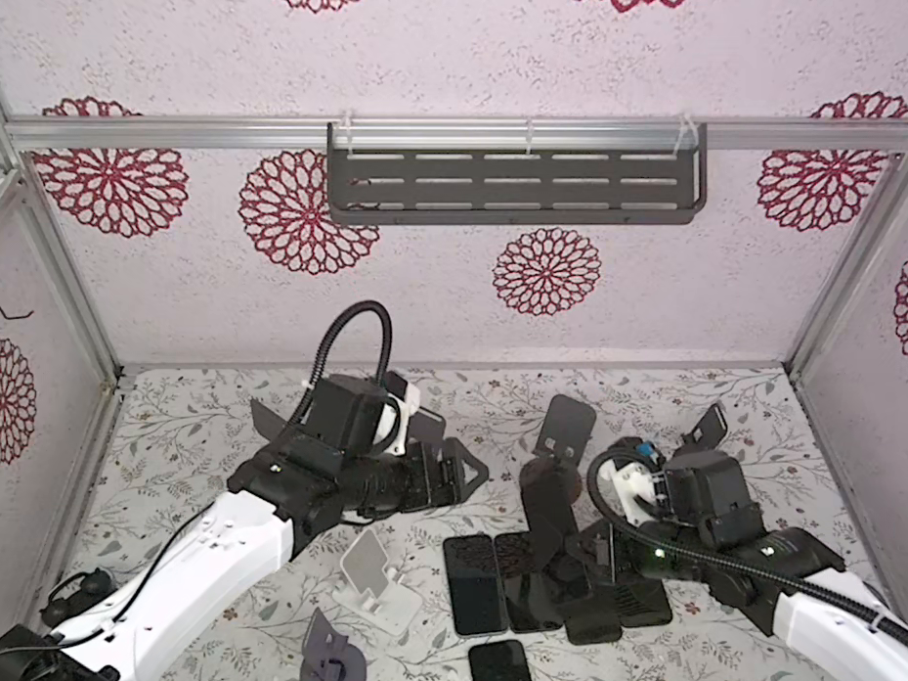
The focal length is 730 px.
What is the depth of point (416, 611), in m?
0.95
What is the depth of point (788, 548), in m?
0.59
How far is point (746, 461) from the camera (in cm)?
111.9
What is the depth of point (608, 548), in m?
0.71
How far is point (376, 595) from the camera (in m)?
0.92
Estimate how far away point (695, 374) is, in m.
1.24
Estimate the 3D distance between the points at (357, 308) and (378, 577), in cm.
40.4
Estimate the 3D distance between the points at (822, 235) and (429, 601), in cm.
80.0
